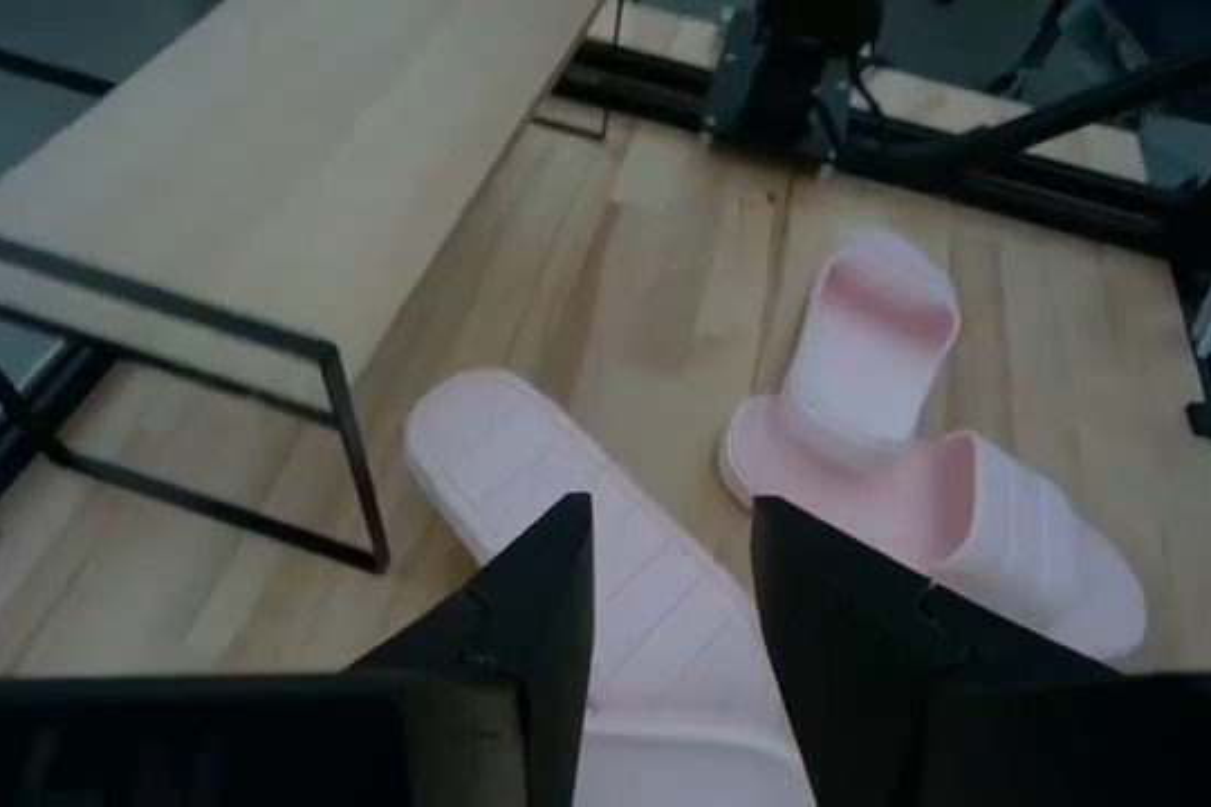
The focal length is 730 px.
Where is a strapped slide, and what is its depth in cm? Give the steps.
Pixel: (956, 512)
Edge pixels: (736, 415), (1140, 592)
Size in the image = sqrt((1140 - 736)**2 + (592 - 415)**2) = 441 px
Real size ~ 24.7 cm
Distance from the camera = focal length * real size / size in the image = 730 * 24.7 / 441 = 40.9 cm
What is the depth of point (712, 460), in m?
0.457
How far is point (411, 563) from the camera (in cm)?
39.7
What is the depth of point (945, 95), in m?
0.724
